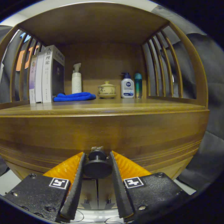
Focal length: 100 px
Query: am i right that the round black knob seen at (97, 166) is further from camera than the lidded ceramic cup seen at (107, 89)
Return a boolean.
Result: false
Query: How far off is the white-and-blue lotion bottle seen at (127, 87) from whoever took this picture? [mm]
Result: 438 millimetres
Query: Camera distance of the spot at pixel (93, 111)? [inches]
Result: 5.0 inches
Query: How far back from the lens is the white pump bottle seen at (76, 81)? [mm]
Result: 391 millimetres
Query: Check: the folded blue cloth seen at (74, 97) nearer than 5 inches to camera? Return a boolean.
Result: false
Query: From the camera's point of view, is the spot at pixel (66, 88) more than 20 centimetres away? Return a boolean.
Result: true
